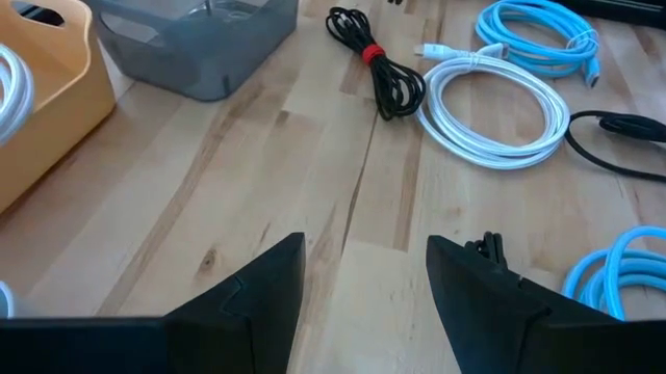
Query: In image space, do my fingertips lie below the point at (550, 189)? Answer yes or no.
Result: yes
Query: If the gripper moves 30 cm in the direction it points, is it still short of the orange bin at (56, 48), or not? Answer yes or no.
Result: no
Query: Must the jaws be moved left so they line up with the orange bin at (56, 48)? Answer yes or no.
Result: yes
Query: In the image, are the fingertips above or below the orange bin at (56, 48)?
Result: below
